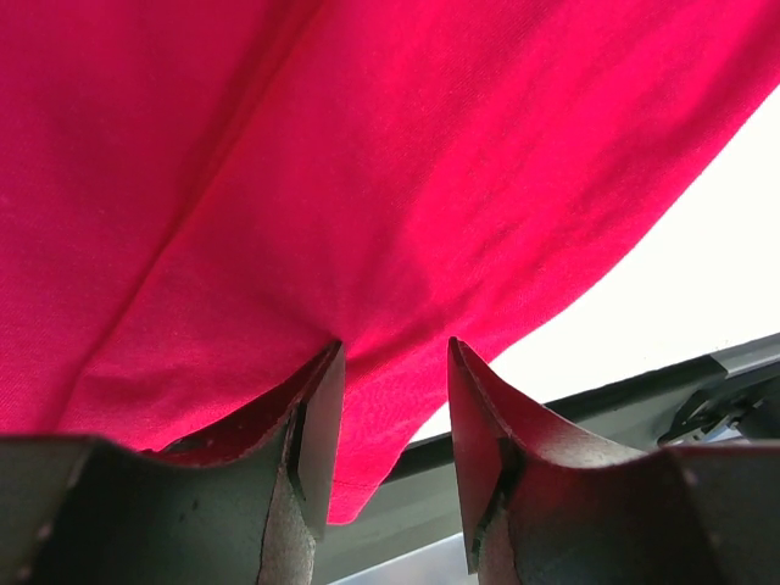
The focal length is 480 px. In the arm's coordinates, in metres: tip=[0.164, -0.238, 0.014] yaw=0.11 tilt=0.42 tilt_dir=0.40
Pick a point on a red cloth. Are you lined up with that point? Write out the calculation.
Red cloth: at (245, 183)
Going straight down, the gripper lands at: (381, 336)
Gap right in the image ≈ -0.029 m
Gap up in the image ≈ 0.058 m
Image right, in the arm's axes = (cos(yaw), sin(yaw)) = (cos(0.11), sin(0.11)) = (0.994, 0.110)
Image up, in the arm's axes = (-sin(yaw), cos(yaw)) = (-0.110, 0.994)
Move = gap right × image right + gap up × image up = -0.029 × (0.994, 0.110) + 0.058 × (-0.110, 0.994) = (-0.035, 0.054) m
New position = tip + move = (0.164, -0.238) + (-0.035, 0.054) = (0.129, -0.184) m
Length of the move = √((-0.035)² + 0.054²) = 0.064 m
Lined up (within 0.02 m)? 0.064 ≥ 0.02, so no
